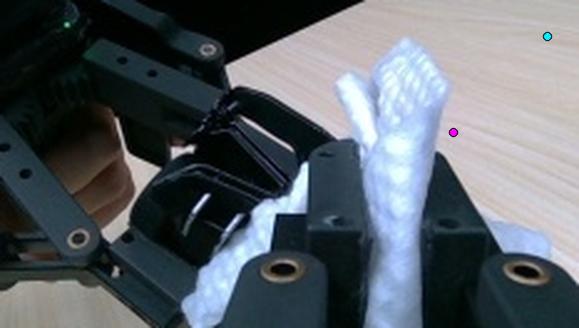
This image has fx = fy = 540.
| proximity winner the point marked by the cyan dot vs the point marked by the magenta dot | the point marked by the magenta dot |
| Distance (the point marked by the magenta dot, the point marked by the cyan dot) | 14.4 cm |
